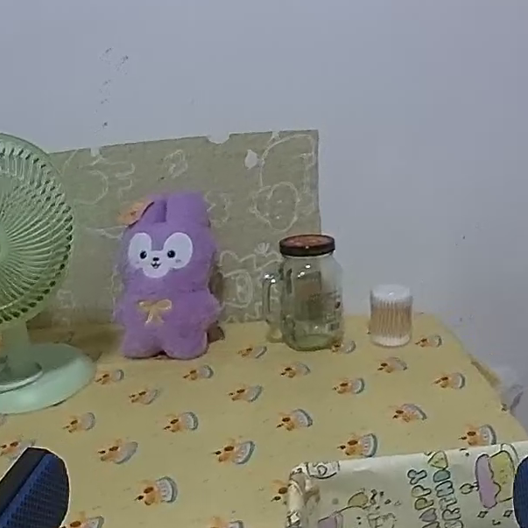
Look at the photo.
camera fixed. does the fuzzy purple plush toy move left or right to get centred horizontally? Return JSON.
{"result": "right"}
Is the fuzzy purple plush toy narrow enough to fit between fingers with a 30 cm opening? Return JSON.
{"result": true}
